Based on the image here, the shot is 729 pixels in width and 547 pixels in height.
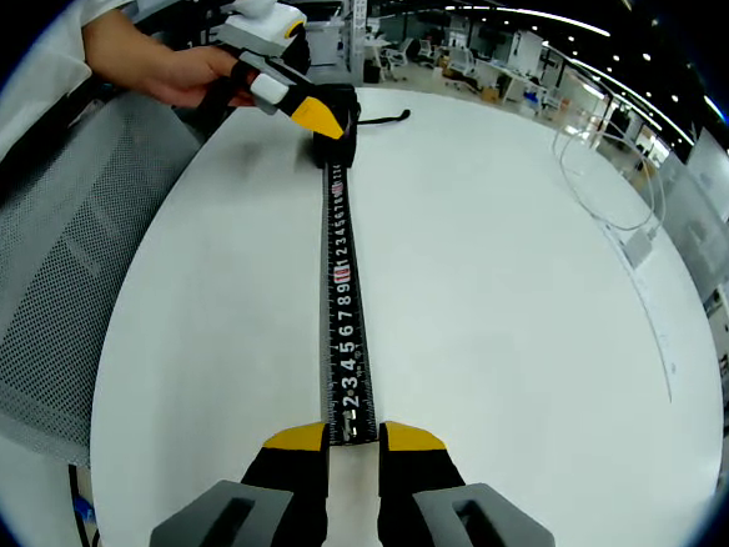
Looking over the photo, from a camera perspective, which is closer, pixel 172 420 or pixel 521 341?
pixel 172 420

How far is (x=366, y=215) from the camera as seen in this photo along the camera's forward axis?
220 mm

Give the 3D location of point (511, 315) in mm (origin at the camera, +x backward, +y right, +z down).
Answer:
(-172, 109, 29)

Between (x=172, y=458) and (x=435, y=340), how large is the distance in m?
0.182

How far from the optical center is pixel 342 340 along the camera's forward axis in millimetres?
145

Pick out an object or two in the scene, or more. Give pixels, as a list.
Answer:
- grey mesh chair [65,286]

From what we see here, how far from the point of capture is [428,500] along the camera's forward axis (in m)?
0.047

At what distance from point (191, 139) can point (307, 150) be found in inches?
8.25

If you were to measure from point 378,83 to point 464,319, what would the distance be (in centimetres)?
405.3

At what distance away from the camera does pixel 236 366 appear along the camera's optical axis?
0.137 meters

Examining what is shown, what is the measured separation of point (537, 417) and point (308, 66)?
4.085ft

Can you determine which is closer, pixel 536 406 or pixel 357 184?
pixel 536 406

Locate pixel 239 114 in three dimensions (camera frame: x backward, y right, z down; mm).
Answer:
(-399, -235, -310)

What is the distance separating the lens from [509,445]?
11.8cm

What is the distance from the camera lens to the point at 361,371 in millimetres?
132

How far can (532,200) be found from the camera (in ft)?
0.883

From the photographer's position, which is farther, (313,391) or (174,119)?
(174,119)

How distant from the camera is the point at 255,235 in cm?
20.0
